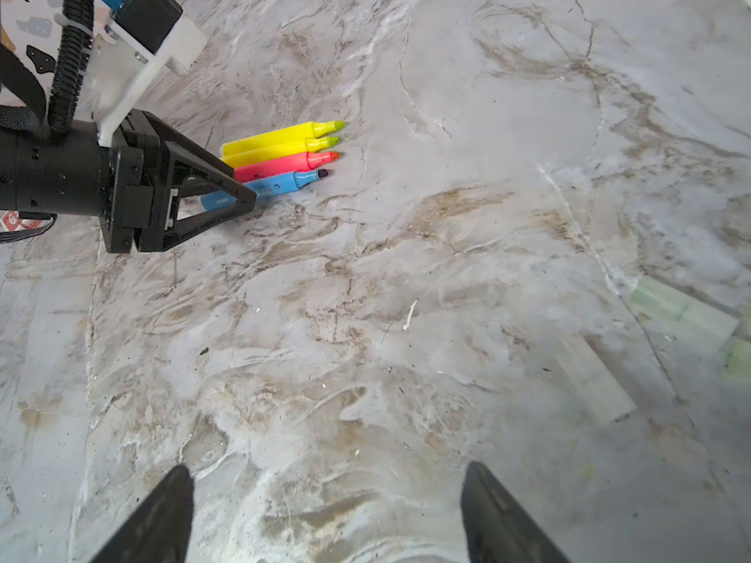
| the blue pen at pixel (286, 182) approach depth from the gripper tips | 24.9 centimetres. |
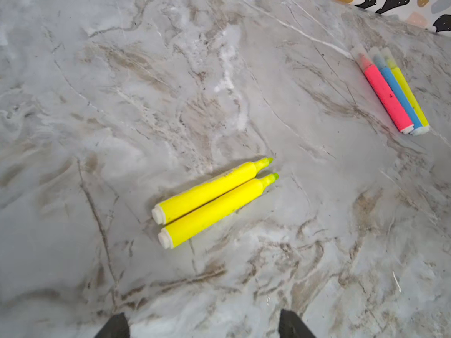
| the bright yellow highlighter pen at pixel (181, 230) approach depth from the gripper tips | 9.4 centimetres. |
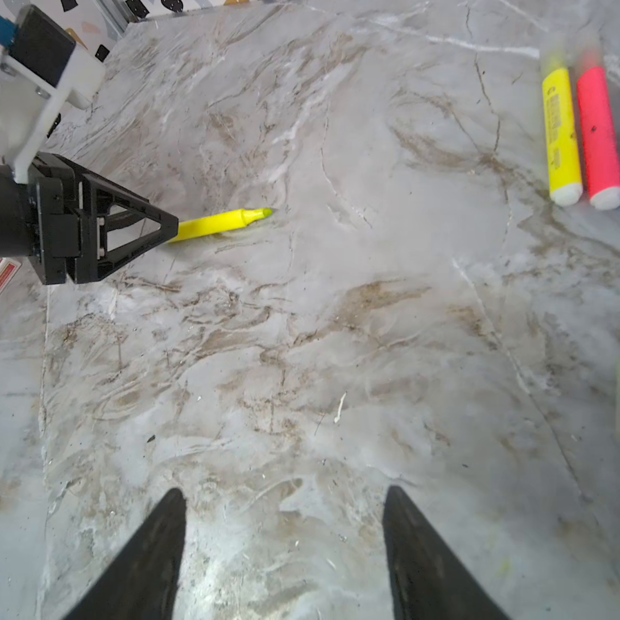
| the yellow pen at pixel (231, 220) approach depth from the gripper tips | 24.8 centimetres. |
